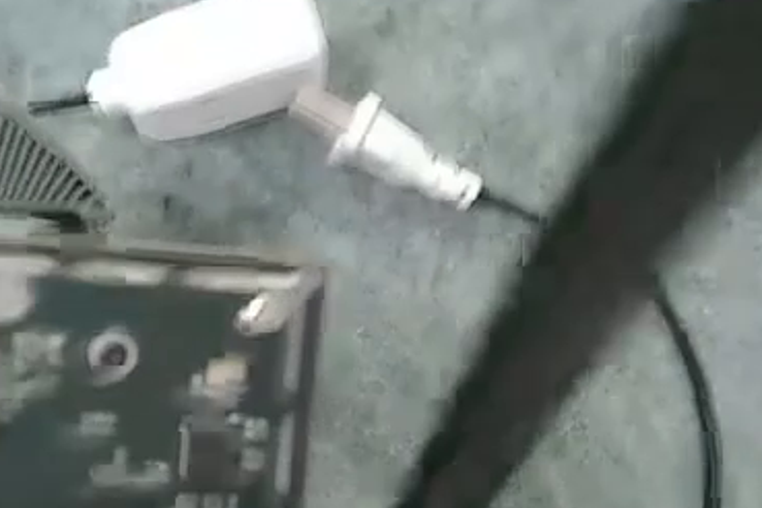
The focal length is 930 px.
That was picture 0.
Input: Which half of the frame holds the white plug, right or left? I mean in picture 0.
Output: left
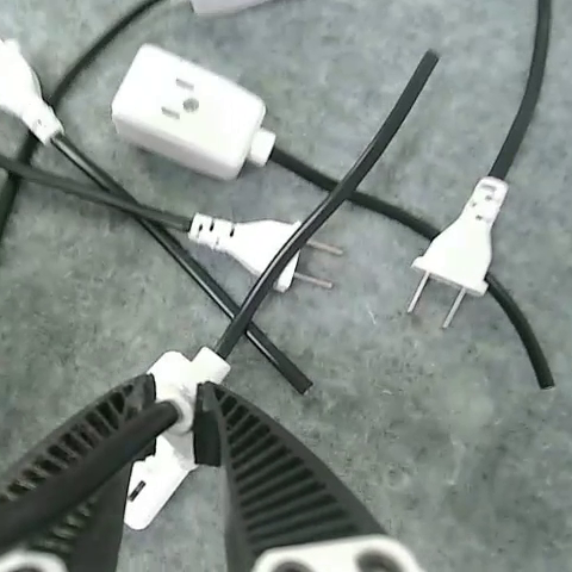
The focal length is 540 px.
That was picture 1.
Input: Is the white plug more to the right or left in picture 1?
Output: left
